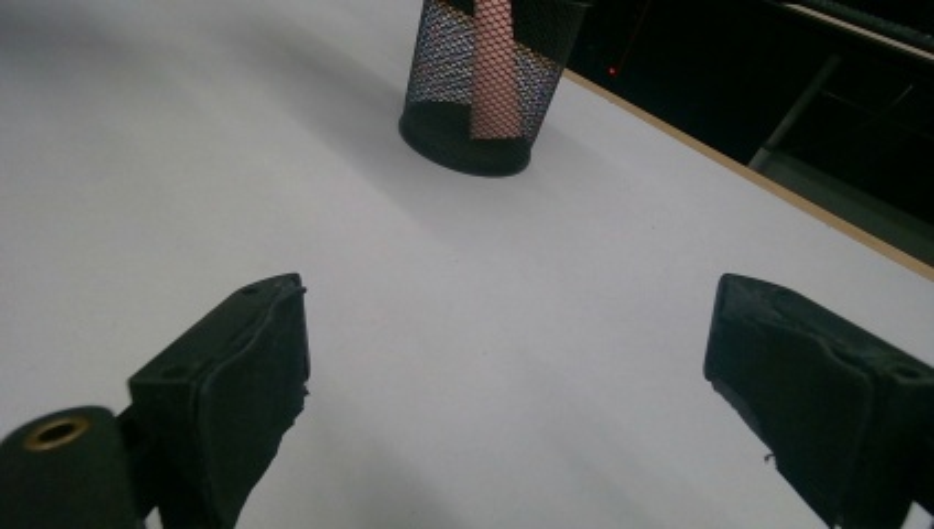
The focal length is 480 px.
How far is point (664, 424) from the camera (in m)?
0.168
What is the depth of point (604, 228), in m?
0.262
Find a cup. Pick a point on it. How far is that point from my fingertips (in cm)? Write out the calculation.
Where the fingertips would meet: at (503, 301), depth: about 11.2 cm
Cup: at (441, 100), depth: about 24.9 cm
Forward = object depth - fingertip depth = 24.9 - 11.2 = 13.7 cm
Right of the fingertips: about -2.1 cm
Down from the fingertips: about -9.5 cm
Total distance = sqrt(forward^2 + right^2 + down^2) = sqrt(13.7^2 + (-2.1)^2 + (-9.5)^2) = 16.8 cm
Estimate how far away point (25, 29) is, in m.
0.257
